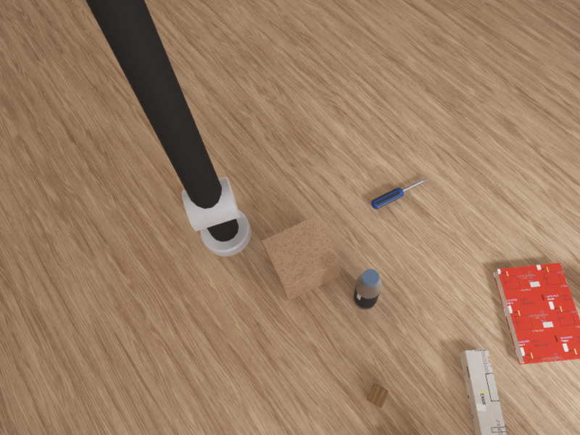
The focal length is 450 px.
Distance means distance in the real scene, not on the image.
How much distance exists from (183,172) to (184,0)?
33.77 inches

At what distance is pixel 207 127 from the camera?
1.169 m

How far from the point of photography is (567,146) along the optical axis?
106.2 centimetres

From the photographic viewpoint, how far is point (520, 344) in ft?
2.828

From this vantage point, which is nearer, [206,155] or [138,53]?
[138,53]

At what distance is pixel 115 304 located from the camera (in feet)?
3.240

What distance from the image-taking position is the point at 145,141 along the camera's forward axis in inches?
45.92

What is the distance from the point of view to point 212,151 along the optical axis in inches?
44.73

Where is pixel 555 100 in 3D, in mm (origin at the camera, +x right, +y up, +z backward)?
(659, 290, -1118)

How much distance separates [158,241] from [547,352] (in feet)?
2.754

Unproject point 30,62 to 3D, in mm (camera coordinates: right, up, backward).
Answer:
(-761, 453, -1320)

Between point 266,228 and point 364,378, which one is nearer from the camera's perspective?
point 364,378

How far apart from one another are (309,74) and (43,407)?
3.259 feet

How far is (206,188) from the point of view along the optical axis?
811 mm

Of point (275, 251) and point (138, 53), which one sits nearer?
point (138, 53)

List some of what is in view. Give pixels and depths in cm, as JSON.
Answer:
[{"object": "bottle", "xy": [367, 289], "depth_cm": 82.9}, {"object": "block", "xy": [378, 395], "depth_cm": 83.8}, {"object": "box", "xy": [302, 257], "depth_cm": 89.5}, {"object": "screwdriver", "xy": [393, 195], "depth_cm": 101.8}]

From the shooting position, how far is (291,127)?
1.147 m

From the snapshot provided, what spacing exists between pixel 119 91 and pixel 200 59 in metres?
0.242
